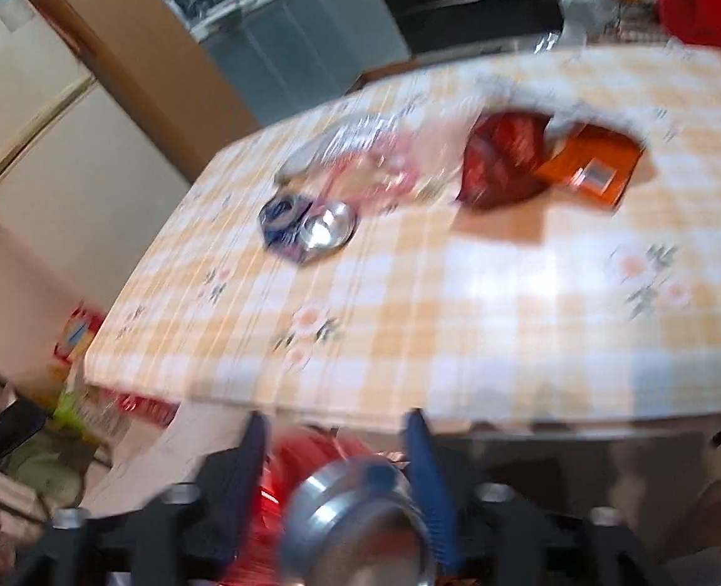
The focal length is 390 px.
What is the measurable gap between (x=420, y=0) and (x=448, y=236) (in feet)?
6.503

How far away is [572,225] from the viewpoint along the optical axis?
272 mm

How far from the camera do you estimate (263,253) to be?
17.27 inches

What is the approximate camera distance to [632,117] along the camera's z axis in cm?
31.5

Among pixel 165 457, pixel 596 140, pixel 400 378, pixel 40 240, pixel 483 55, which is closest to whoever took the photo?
pixel 400 378

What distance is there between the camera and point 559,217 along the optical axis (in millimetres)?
283

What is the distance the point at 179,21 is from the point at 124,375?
45.97 inches

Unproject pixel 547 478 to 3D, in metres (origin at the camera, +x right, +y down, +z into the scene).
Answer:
(0.335, 0.317, 0.565)

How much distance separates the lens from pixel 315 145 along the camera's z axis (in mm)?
527

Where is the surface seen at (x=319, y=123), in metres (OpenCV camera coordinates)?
(-0.068, -0.302, 0.636)

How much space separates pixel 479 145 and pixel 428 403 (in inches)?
8.92

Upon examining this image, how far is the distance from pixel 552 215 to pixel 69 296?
5.441 ft

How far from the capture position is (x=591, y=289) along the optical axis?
0.233 metres

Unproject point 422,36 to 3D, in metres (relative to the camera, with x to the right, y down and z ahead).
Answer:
(0.362, -1.427, 1.781)

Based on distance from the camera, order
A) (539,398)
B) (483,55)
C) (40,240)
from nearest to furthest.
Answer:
1. (539,398)
2. (40,240)
3. (483,55)

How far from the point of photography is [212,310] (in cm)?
41.5

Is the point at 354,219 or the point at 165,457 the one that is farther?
the point at 165,457

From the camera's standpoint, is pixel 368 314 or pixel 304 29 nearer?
pixel 368 314

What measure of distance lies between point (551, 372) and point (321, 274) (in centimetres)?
22.6

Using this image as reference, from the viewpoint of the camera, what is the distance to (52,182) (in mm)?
730

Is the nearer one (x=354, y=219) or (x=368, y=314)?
(x=368, y=314)

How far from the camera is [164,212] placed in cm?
103.8
